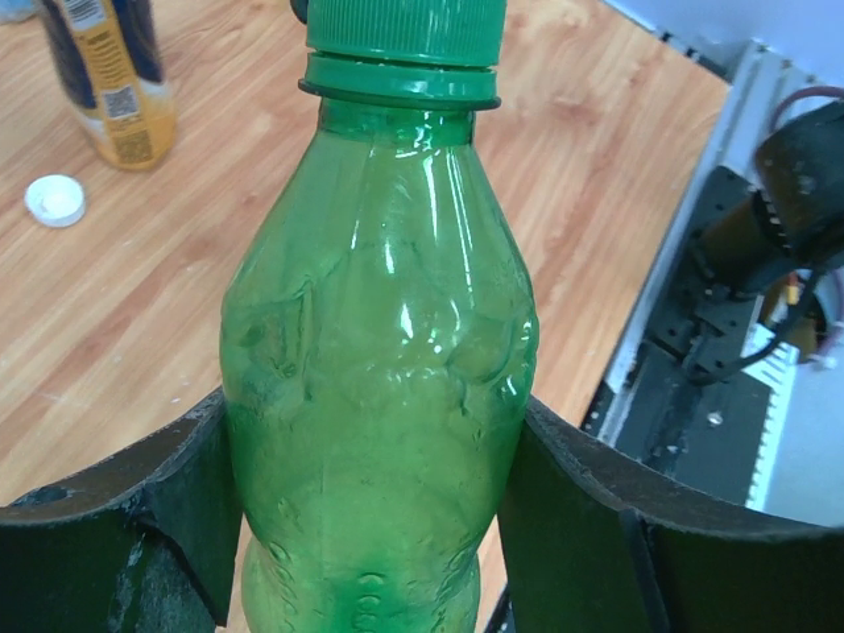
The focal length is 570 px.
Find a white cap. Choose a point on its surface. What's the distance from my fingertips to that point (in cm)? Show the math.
Where the fingertips would meet: pixel (375, 388), depth ~ 14.9 cm
White cap: pixel (54, 194), depth ~ 33.5 cm
Ahead = object depth - fingertip depth = 33.5 - 14.9 = 18.6 cm
Right of the fingertips ~ -19.2 cm
Down from the fingertips ~ -9.3 cm
Distance = sqrt(ahead**2 + right**2 + down**2) = sqrt(18.6**2 + (-19.2)**2 + (-9.3)**2) = 28.3 cm
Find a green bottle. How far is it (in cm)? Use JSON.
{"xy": [380, 342], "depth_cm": 9.1}
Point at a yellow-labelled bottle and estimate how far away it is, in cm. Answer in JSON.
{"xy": [100, 29], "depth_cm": 26.9}
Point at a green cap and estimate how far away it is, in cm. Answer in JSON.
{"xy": [404, 49], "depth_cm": 8.3}
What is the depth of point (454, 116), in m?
0.092
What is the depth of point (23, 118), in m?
0.362
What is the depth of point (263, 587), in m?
0.119
